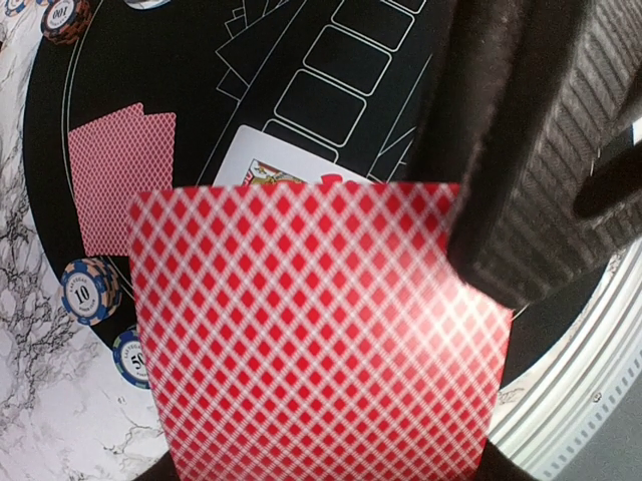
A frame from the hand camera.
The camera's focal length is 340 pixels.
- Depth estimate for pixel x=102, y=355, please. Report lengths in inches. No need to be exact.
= 8
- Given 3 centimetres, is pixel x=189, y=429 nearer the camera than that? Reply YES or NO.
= NO
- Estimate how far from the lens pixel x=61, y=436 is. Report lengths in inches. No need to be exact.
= 8
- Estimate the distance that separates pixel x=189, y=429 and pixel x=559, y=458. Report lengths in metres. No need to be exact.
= 0.35
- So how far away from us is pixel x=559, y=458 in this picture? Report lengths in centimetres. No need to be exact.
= 23
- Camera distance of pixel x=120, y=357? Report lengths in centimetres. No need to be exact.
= 18
